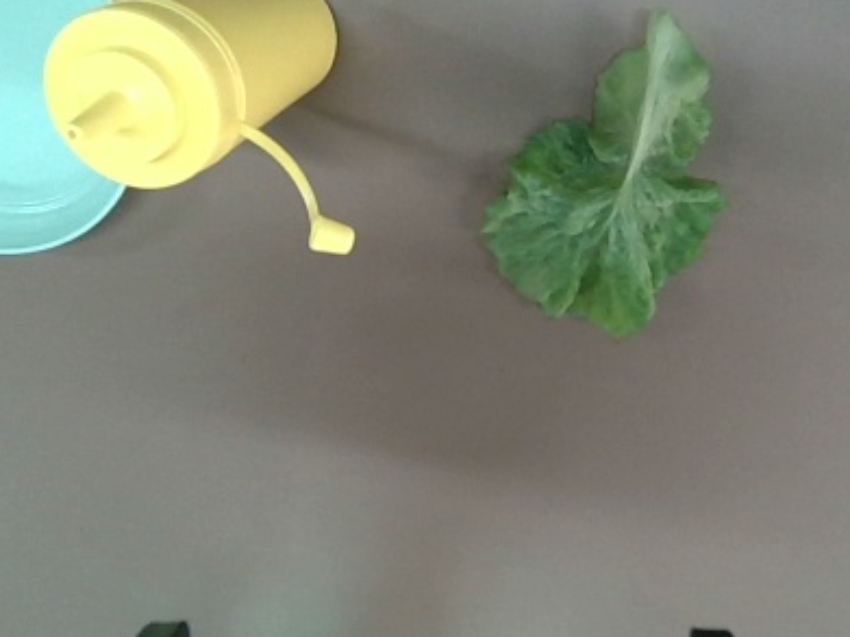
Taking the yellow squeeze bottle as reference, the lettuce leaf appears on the right side in the photo.
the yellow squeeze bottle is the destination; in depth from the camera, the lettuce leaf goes closer
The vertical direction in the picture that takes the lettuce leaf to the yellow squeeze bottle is up.
